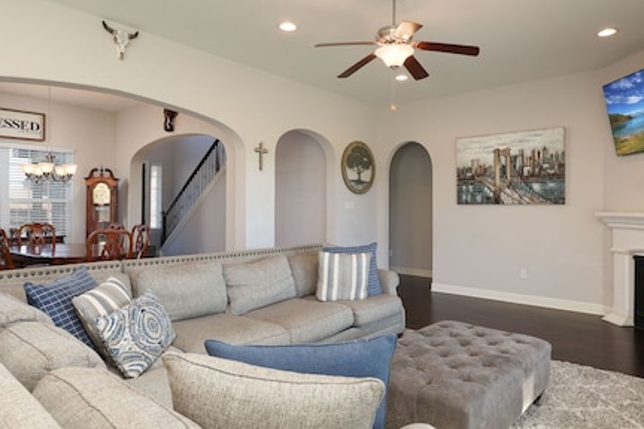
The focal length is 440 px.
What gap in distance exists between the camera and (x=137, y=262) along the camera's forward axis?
3.26 meters

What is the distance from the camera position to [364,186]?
22.4ft

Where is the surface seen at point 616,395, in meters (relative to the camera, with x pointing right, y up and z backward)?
(1.96, -1.20, -2.80)

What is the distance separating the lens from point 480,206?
19.8 ft

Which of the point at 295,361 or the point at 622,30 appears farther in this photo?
the point at 622,30

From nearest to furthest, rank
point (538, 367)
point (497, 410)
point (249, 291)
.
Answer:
1. point (497, 410)
2. point (538, 367)
3. point (249, 291)

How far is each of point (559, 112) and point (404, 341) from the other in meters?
4.10

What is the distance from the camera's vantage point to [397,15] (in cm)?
373

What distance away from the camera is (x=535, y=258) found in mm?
5519

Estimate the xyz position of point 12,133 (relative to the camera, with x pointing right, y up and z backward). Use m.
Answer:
(-4.92, 1.31, -7.45)

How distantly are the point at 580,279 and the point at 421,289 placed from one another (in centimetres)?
224

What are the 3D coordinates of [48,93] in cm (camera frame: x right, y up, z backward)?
(-435, 196, -740)

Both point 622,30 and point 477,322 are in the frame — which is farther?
point 477,322

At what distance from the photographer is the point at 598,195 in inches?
197

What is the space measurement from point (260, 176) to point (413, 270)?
155 inches

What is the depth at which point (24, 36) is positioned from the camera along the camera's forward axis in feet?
11.9

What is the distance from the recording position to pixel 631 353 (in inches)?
143

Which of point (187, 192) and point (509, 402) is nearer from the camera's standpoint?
point (509, 402)

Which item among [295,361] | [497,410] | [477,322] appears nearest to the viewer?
[295,361]

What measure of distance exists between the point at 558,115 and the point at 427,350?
4127mm

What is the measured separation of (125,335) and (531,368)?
7.22 ft

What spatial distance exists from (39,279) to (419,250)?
248 inches

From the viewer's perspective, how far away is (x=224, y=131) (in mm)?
5287
